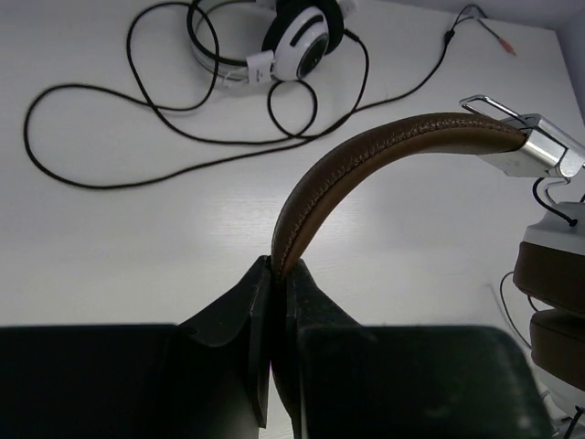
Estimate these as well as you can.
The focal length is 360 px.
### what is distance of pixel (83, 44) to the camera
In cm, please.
Around 42.8 centimetres.

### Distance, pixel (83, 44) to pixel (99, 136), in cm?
Around 12.1 centimetres.

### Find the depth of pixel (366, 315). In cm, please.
Around 46.3 centimetres.

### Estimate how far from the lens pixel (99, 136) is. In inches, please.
Around 16.2 inches.

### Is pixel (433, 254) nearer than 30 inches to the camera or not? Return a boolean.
True

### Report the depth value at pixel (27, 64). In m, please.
Around 0.403 metres.

